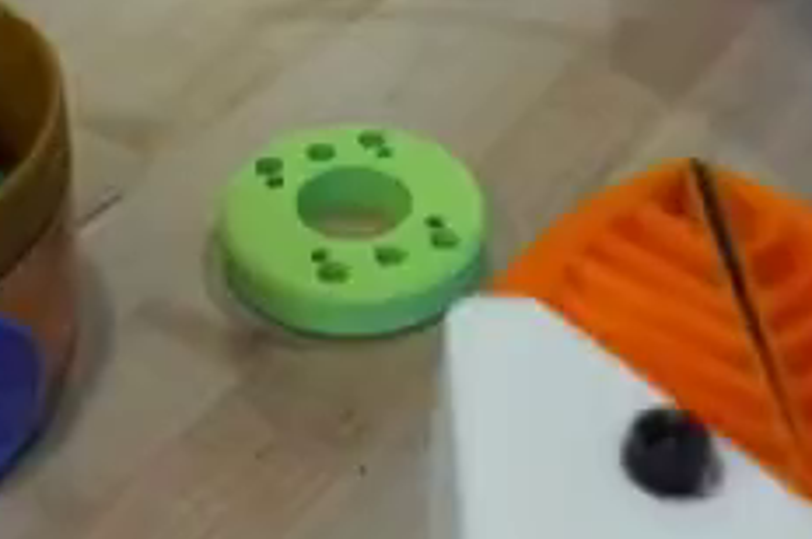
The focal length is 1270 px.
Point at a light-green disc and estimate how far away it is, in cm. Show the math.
Location: (351, 218)
Edge pixels: (218, 231), (484, 231)
Size in pixels = 484 - 218 = 266 px
True size ≈ 8.5 cm
Distance from the camera = focal length × true size / size in pixels = 1270 × 8.5 / 266 = 40.6 cm
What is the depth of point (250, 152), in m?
0.473
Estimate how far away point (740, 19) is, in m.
0.548
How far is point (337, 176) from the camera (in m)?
0.436
